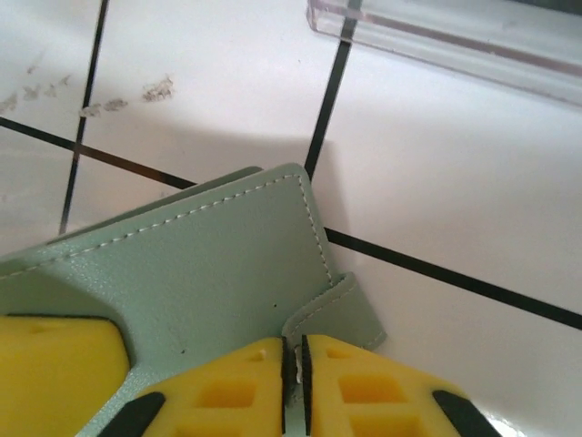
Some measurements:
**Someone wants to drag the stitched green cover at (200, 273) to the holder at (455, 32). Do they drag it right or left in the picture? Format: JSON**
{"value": "right"}

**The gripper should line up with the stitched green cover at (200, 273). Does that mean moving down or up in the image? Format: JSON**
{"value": "up"}

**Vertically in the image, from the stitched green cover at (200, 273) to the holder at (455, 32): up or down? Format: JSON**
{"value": "up"}

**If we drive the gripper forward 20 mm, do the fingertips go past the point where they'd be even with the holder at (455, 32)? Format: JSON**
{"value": false}

